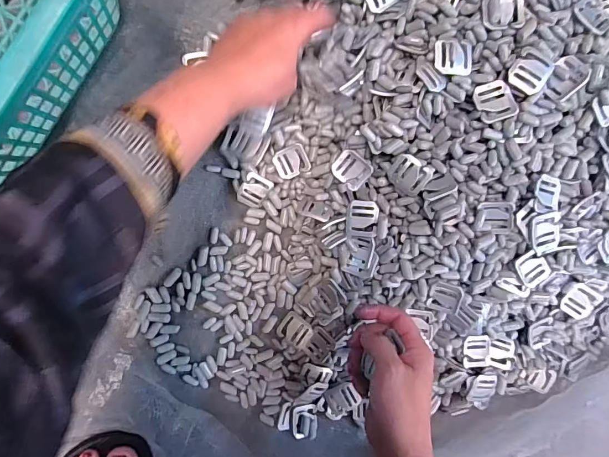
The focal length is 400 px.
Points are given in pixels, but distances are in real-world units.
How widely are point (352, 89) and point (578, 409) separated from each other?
452 mm

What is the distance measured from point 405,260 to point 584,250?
0.183 metres

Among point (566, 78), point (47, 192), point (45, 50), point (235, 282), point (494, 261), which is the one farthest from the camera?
point (235, 282)

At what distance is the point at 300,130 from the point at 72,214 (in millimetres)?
249

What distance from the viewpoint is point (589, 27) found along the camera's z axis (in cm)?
33.9

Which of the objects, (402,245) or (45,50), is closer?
(45,50)

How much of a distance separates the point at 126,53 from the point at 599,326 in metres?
0.608

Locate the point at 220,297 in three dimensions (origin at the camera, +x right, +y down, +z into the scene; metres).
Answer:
(-0.089, 0.073, 0.422)

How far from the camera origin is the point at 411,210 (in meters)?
0.381

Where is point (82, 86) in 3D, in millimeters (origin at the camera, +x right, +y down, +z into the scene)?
(-214, -137, 383)

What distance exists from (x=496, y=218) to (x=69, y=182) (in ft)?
1.101

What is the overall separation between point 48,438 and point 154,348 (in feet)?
0.863

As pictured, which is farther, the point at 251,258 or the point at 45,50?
the point at 251,258

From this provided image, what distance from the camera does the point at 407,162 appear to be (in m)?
0.360

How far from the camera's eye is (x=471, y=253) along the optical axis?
1.223 feet

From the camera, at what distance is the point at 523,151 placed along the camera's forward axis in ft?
1.159

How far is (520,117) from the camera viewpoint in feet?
1.107

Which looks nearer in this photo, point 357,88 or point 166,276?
point 357,88

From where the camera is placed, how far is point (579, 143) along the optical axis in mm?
368

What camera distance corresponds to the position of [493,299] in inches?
15.71

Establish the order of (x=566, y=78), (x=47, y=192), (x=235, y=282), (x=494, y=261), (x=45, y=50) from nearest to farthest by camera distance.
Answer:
1. (x=47, y=192)
2. (x=45, y=50)
3. (x=566, y=78)
4. (x=494, y=261)
5. (x=235, y=282)

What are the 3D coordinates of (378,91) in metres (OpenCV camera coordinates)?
(0.067, -0.125, 0.361)

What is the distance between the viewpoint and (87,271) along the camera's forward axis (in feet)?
0.696
